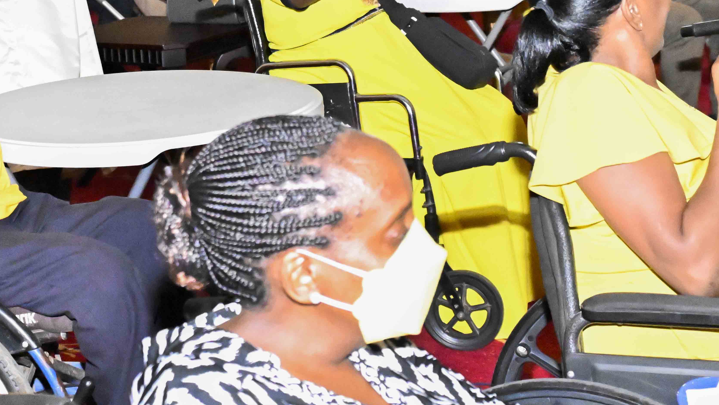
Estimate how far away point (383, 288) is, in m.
1.726
